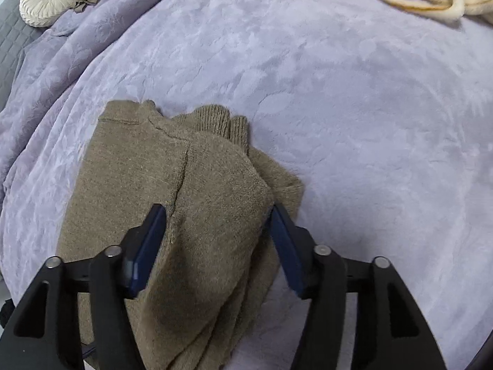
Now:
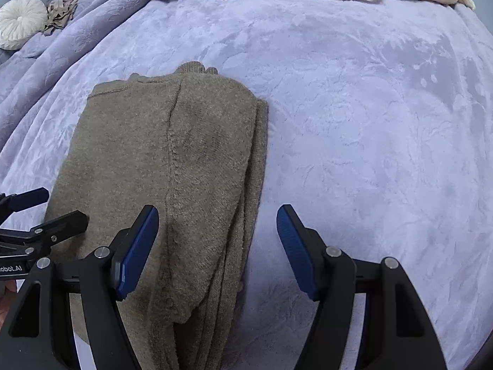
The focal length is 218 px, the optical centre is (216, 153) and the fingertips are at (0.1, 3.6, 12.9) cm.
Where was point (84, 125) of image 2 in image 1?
[88, 158]
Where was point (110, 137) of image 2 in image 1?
[110, 187]
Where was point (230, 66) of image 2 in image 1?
[268, 112]
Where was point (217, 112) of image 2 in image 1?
[225, 210]
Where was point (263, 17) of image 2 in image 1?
[319, 35]
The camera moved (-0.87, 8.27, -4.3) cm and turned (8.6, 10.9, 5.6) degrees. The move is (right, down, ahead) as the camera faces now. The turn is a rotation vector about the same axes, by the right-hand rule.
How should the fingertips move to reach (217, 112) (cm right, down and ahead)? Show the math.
In image 1: (225, 210)
Lens distortion: small
Corrected for the turn = (225, 210) rotated by (-8.6, -10.9, -5.6) degrees = (190, 248)
Disparity in y = 248 − 112 = 136 px
Pixels from centre = 248 − 153 = 95 px
Depth = (focal length × move down − pixels from centre × move ahead) / disparity = (218 × 8.27 − 95 × (-4.3)) / 136 = (1802.86 − (-408.5)) / 136 = 2211.36 / 136 = 16.3 cm
Right of the camera = (x − centre x) × depth / focal length = (217 − 216) × 16.3 / 218 = 0.1 cm
Down from the camera = (y − centre y) × depth / focal length = (112 − 153) × 16.3 / 218 = -3.1 cm
From the fingertips = (right, down, depth) − fingertips = (0.1, -3.1, 16.3) − (0.1, 3.6, 12.9) = (0.0, -6.7, 3.4) cm
If I closed now, would that point be between the fingertips? no
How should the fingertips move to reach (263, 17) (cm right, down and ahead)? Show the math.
In image 1: (319, 35)
Lens distortion: too large to triangulate
Depth by eye ≈ 22.6 cm
Right of the camera ≈ 5.8 cm
Down from the camera ≈ -16.9 cm
From the fingertips = (right, down, depth) − fingertips = (5.8, -16.9, 22.6) − (0.1, 3.6, 12.9) = (5.7, -20.5, 9.7) cm
If I closed now, would that point be between the fingertips? no
